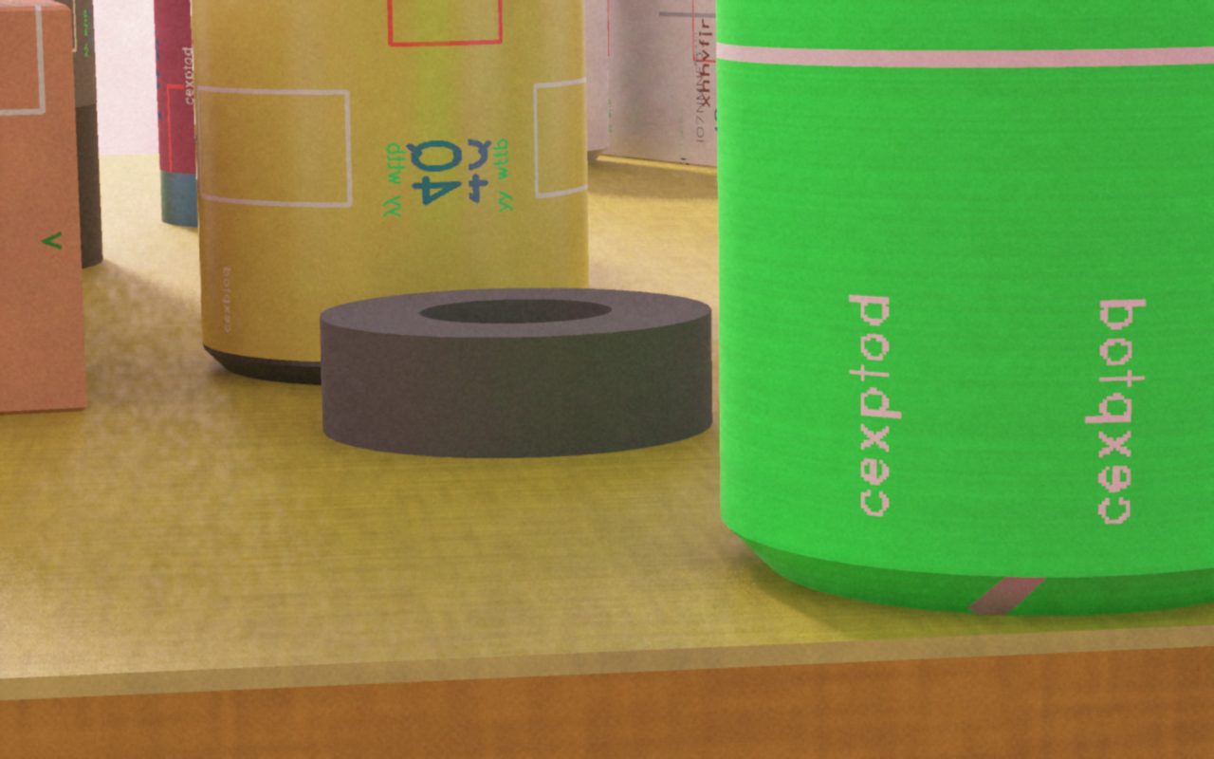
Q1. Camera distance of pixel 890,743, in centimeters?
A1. It's roughly 34.3 cm from the lens.

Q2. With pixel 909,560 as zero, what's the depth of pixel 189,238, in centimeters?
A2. Pixel 189,238 is 45.9 cm farther back.

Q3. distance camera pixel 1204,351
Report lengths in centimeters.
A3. Around 34.6 cm.

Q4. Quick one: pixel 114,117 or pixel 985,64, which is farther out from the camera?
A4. My answer is pixel 114,117.

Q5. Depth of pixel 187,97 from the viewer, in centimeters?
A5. Close to 83.6 cm.

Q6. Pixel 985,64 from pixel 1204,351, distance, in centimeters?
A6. It comes to 4.2 cm.

